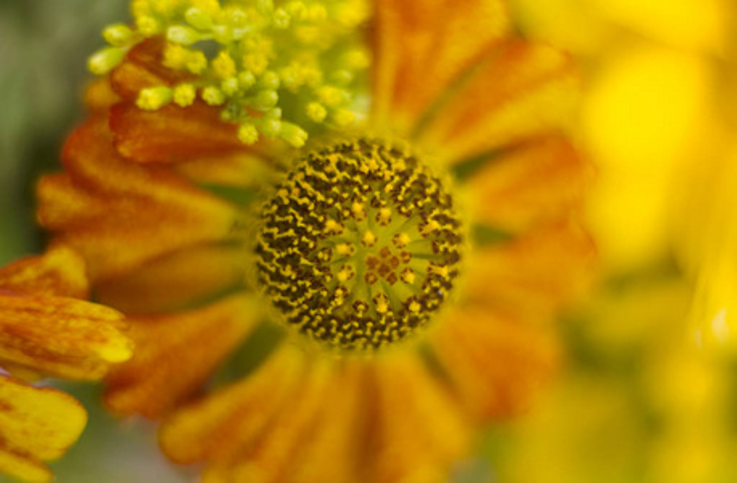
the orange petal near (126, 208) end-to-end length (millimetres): 17
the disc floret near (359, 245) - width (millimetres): 17
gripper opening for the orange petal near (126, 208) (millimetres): 10
